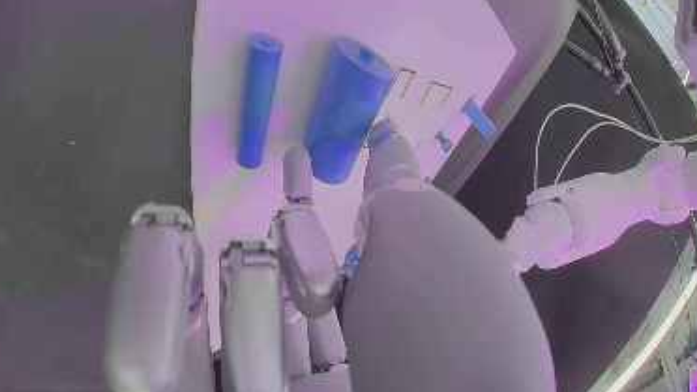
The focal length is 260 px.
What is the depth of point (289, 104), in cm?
12.7
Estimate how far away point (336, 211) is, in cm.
25.5
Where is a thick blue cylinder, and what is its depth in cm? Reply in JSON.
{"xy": [355, 85], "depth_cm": 10.9}
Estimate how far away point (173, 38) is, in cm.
7.1
